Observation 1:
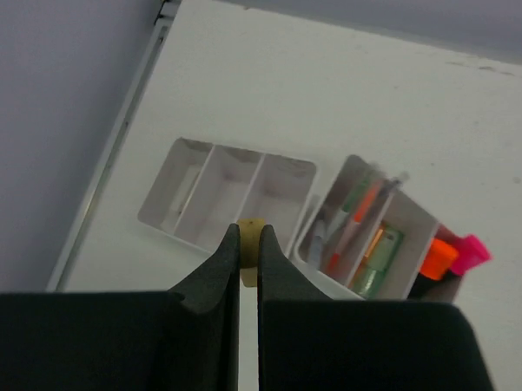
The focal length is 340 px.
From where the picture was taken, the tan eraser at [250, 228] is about 14.3 cm away.
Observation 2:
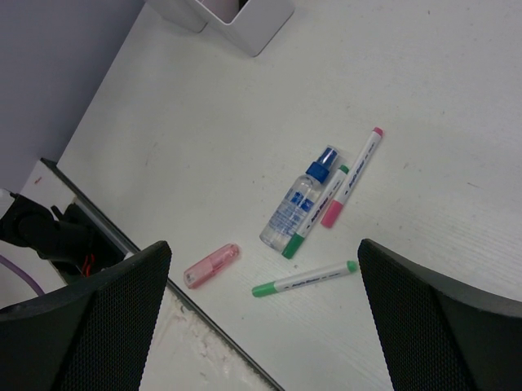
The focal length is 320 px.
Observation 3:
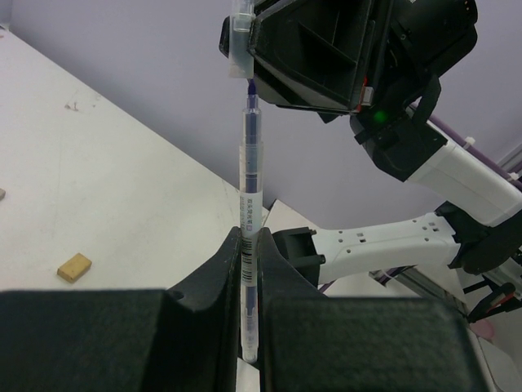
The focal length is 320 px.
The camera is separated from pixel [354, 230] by 43.7 cm.
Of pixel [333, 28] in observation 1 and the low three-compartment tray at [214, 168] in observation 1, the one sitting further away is pixel [333, 28] in observation 1.
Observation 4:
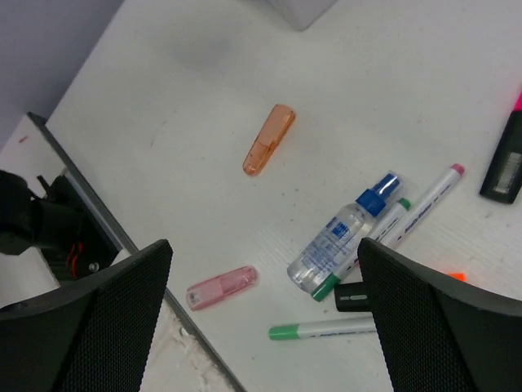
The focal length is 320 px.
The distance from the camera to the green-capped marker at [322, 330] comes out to 28.7 cm.
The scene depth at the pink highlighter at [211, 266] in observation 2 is 40.4 cm.
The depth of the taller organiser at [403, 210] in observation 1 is 30.3 cm.
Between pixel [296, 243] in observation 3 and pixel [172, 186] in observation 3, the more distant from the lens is pixel [172, 186] in observation 3.
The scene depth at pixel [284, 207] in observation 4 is 33.8 cm.
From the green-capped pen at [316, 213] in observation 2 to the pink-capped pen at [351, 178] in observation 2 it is 5.4 cm.
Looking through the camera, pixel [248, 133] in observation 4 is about 37.8 cm away.
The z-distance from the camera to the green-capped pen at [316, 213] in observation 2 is 35.7 cm.
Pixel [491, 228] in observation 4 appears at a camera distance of 25.5 cm.
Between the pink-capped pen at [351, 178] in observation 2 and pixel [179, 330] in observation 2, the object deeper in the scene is pixel [179, 330] in observation 2.
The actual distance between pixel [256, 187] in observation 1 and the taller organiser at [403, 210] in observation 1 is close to 13.4 cm.
